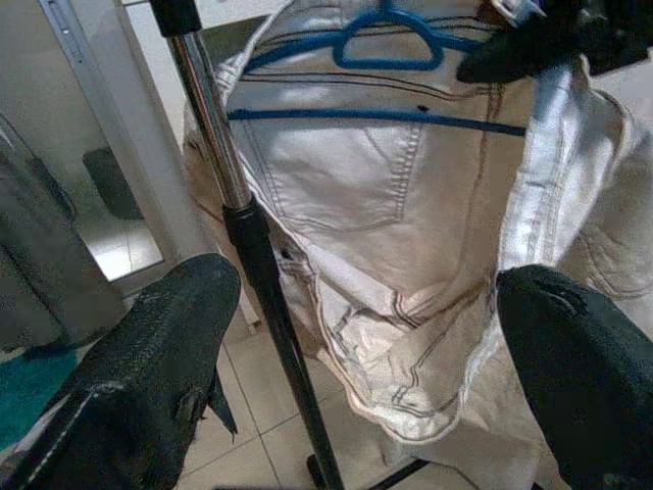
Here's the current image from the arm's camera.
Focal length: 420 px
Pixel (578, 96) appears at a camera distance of 25.7 cm.
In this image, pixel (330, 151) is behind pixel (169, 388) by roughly 30.6 cm.
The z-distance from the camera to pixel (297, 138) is 37.3 cm.
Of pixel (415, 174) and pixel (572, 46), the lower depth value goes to pixel (572, 46).
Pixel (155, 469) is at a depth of 6.6 cm.
